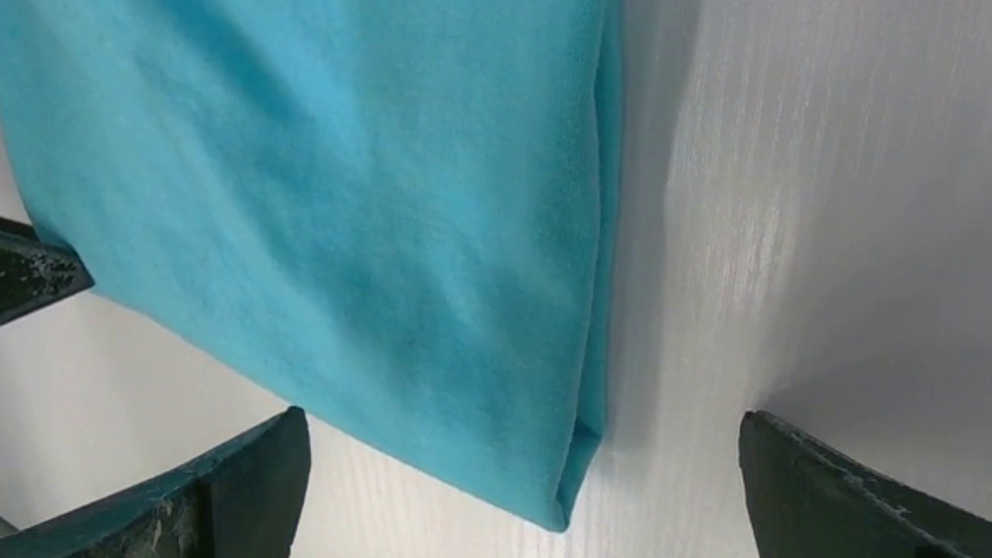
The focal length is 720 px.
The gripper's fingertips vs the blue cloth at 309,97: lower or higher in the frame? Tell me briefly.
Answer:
In the frame, the gripper's fingertips appear lower than the blue cloth at 309,97.
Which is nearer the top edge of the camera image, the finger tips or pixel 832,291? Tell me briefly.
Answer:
Pixel 832,291 is nearer the top of the camera image than the finger tips.
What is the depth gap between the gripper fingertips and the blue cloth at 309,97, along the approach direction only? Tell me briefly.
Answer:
Looks like 72 mm.
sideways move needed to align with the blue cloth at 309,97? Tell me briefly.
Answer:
Around 51 mm left.
